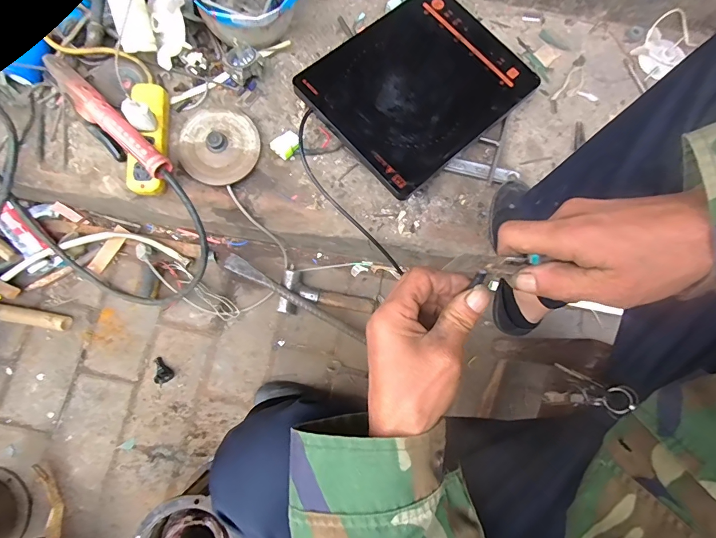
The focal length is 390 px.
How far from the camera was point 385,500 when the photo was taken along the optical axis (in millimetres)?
251

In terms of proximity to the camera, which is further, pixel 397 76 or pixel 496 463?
pixel 397 76

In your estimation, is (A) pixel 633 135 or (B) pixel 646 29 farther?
(B) pixel 646 29

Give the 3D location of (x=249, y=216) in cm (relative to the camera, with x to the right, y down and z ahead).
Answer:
(-20.5, -10.0, 72.9)

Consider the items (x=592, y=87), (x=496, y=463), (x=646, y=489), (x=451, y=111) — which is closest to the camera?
(x=646, y=489)

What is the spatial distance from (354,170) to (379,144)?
0.099m

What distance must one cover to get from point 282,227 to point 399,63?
36.1 centimetres

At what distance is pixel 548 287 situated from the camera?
0.264 m

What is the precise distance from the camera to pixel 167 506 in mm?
562

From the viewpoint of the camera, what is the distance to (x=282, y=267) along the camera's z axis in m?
0.833

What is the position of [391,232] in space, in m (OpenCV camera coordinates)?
(0.061, -0.067, 0.707)

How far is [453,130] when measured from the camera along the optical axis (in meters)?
0.654

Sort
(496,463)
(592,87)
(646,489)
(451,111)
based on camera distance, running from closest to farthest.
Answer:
(646,489)
(496,463)
(451,111)
(592,87)

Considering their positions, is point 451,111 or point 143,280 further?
point 143,280

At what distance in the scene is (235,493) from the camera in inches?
11.51

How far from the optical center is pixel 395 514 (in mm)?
253

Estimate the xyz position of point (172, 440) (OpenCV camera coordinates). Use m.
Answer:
(-0.368, 0.341, 0.768)

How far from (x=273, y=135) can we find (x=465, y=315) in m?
0.573

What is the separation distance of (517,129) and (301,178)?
1.385ft

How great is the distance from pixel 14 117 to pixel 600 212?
36.21 inches

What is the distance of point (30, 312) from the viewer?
2.538 ft

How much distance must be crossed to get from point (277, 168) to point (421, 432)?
0.569 m

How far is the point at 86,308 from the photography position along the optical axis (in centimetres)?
80.4
